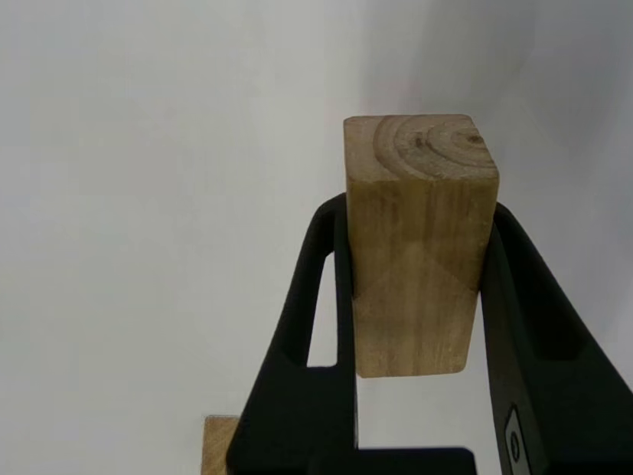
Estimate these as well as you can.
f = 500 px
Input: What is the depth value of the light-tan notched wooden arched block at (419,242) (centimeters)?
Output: 10.3 centimeters.
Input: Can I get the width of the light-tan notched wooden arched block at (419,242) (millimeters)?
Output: 29 millimeters.
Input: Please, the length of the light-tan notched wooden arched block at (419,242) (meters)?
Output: 0.065 meters.
